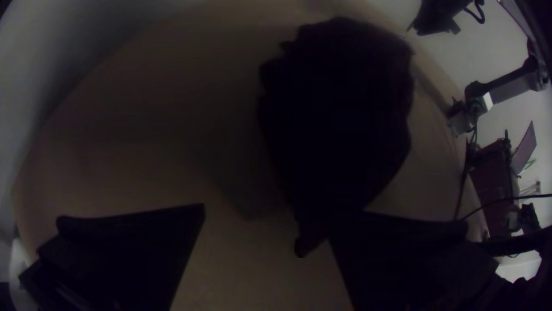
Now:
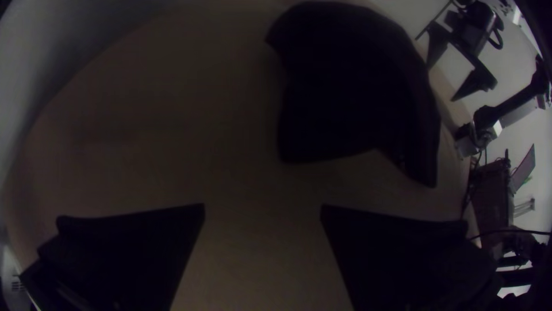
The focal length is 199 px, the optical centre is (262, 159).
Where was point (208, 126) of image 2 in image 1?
[206, 110]
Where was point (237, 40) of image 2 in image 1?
[230, 38]
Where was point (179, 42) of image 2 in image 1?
[179, 43]
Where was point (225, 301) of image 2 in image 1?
[224, 269]
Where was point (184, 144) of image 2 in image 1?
[186, 125]
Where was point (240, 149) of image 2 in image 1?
[235, 127]
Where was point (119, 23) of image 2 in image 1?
[123, 30]
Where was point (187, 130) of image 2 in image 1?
[188, 114]
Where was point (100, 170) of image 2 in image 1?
[111, 154]
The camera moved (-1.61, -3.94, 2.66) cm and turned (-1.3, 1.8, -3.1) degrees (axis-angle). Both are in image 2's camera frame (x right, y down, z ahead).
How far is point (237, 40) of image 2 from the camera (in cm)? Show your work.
Match in image 1: (230, 38)
Lens distortion: too large to triangulate
Estimated depth ≈ 28.1 cm
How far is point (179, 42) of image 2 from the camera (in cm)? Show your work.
Match in image 1: (179, 43)
Lens distortion: too large to triangulate
Estimated depth ≈ 26.5 cm
